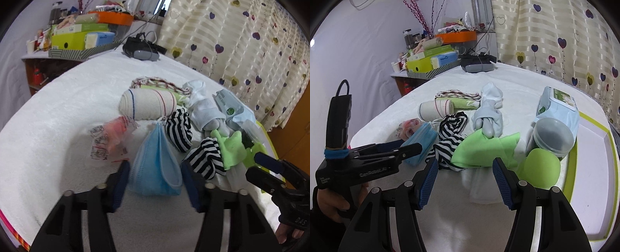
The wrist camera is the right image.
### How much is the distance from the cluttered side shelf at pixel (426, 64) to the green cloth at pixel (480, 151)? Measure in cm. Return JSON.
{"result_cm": 57.8}

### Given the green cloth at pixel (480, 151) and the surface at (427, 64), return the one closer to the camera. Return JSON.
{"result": "green cloth at pixel (480, 151)"}

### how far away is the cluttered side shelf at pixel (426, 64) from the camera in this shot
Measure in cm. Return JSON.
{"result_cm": 53.7}

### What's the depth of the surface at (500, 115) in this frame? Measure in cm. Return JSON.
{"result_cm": 19.3}

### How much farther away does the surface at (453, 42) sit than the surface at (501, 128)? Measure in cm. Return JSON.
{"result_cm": 44.6}

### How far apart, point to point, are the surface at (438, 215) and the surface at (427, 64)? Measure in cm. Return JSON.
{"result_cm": 63.9}

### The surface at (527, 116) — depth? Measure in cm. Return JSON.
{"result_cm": 24.7}

